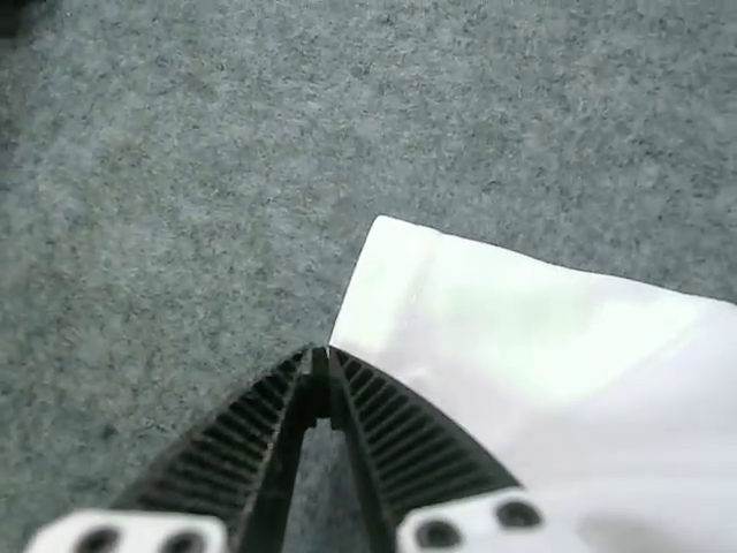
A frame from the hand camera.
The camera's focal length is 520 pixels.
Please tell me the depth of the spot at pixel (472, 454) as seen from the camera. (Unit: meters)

0.092 metres

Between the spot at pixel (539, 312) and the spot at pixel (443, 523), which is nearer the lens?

the spot at pixel (443, 523)

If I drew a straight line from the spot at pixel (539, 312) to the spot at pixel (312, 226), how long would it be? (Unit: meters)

0.070 metres

